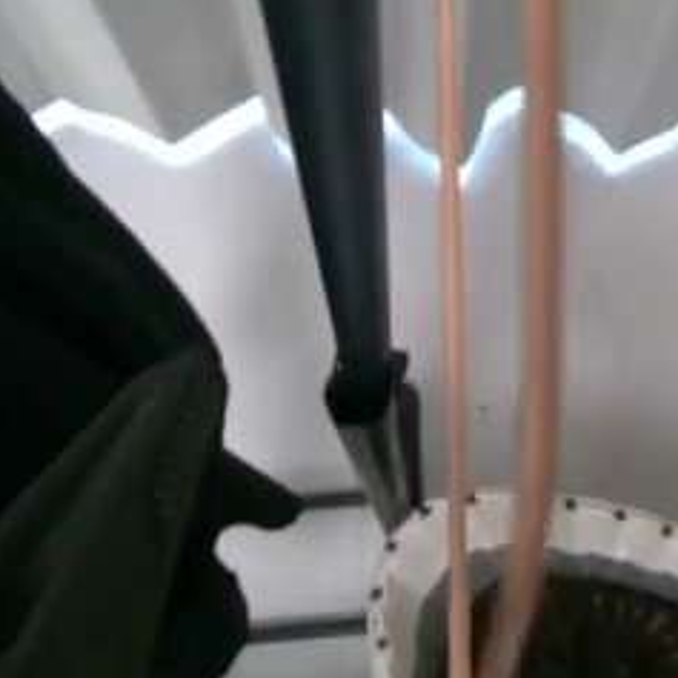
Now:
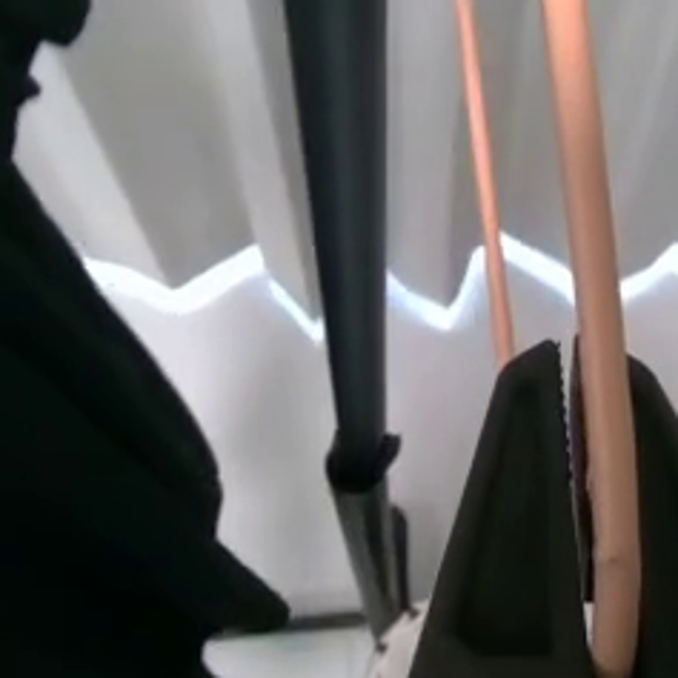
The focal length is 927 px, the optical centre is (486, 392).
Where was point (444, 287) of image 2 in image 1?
[458, 148]
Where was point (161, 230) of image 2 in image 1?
[155, 78]
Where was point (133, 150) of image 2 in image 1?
out of view
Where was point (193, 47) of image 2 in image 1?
out of view
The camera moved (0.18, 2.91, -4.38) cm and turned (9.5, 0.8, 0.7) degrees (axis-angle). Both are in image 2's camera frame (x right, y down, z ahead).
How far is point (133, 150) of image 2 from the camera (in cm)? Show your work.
Same point in image 1: out of view, so can't triangulate
Estimated depth ≈ 101.8 cm
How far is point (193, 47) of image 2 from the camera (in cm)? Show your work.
Same point in image 1: out of view, so can't triangulate
Estimated depth ≈ 92.8 cm
